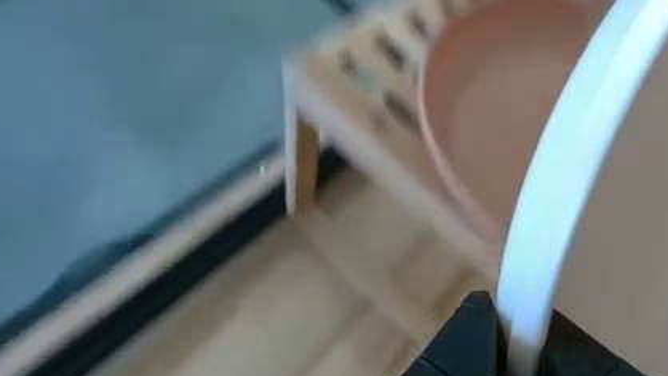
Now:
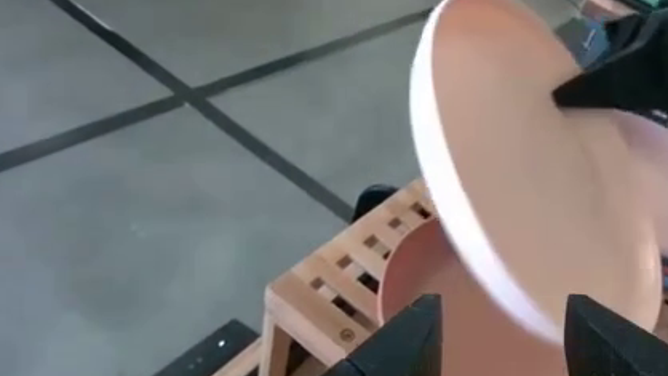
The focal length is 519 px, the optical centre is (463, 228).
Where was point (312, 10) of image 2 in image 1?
out of view
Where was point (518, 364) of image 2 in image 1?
hidden
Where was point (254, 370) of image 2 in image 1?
[287, 177]
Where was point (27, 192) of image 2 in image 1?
[66, 6]
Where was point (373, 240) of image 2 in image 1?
[418, 22]
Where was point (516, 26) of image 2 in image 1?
out of view
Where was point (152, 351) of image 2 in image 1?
[202, 175]
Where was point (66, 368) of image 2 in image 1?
[124, 186]
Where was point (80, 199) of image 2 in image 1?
[119, 16]
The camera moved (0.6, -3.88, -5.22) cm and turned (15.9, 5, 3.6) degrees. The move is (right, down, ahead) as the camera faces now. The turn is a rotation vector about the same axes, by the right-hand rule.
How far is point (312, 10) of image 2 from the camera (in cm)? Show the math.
Match in image 1: out of view, so can't triangulate
Estimated depth ~ 267.0 cm
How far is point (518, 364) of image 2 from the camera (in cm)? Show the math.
Match in image 1: hidden, so can't triangulate
Estimated depth ~ 32.6 cm
